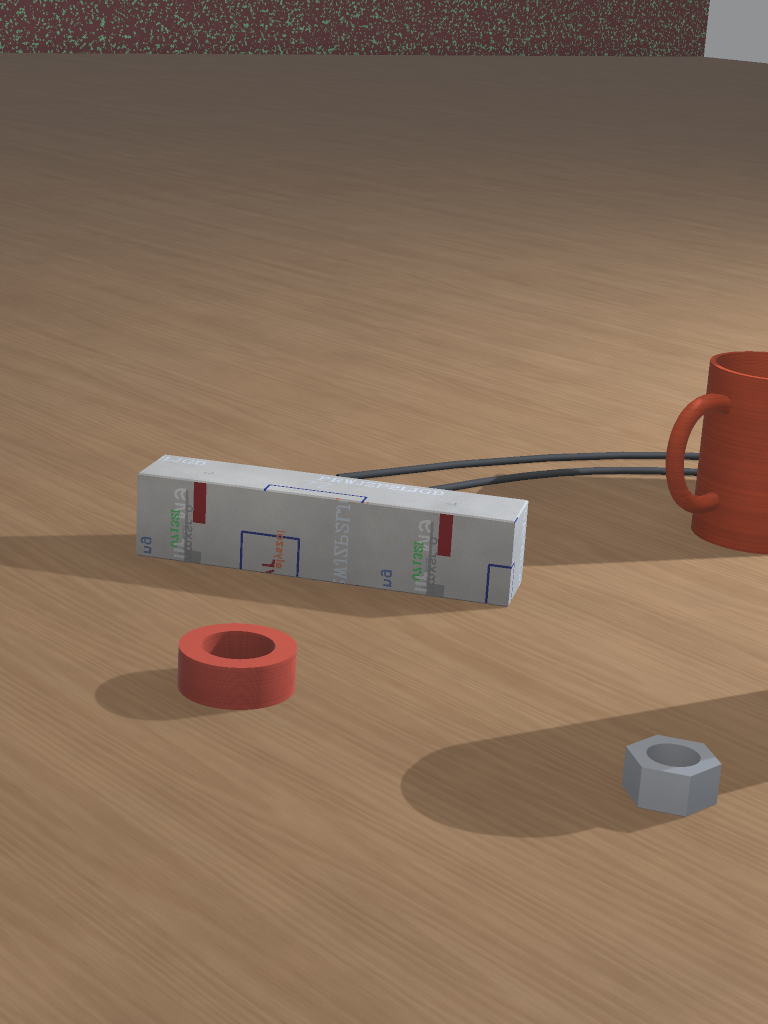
Pick the farther one: the nut @ (x=671, y=775) or the mug @ (x=727, y=454).
mug
what is distance of the box @ (x=332, y=529) to the camera
Report lengths in millimetres.
887
Let me check the distance from the nut @ (x=671, y=775) to the mug @ (x=727, y=454). Report lengths in millimetres.
341
depth from camera for the spot at (x=535, y=18)
Report lengths in millimetres.
5659
checking depth order, the spot at (x=608, y=825) or the spot at (x=617, y=508) nearer the camera?
spot at (x=608, y=825)
Camera distance of the spot at (x=57, y=848), in millimetres?
622
